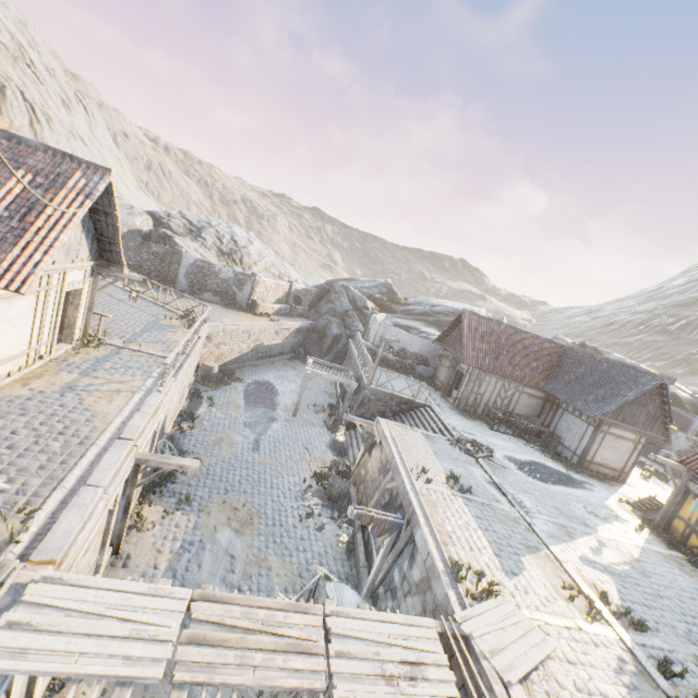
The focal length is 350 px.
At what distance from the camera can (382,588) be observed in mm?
9852

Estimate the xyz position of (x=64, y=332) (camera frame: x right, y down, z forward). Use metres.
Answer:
(-9.79, -0.58, 12.02)

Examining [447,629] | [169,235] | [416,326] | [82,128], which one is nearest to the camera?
[447,629]

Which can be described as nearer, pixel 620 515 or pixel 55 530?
pixel 55 530

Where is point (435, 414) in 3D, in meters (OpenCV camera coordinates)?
(4.88, 3.71, 19.64)

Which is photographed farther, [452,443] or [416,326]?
[416,326]

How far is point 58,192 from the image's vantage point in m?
8.51

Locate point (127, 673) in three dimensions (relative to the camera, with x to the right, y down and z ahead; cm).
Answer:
(-262, 383, 412)

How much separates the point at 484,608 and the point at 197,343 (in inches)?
610

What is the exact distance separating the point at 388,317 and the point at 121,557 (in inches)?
1304

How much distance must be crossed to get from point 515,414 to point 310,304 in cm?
2411

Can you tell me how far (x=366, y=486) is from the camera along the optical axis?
14.1m

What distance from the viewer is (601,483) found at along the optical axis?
17688mm

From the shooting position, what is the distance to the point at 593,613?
8047mm

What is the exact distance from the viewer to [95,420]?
886cm

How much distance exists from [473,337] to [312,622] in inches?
763

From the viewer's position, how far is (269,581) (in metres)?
9.95

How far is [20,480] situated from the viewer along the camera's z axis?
6.46m

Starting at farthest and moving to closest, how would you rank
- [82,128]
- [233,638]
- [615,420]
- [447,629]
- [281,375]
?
[82,128] > [281,375] > [615,420] > [447,629] > [233,638]

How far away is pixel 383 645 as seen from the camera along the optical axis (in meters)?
5.55

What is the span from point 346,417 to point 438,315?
2798 centimetres

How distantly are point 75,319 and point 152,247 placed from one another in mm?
16852

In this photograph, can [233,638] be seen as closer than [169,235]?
Yes
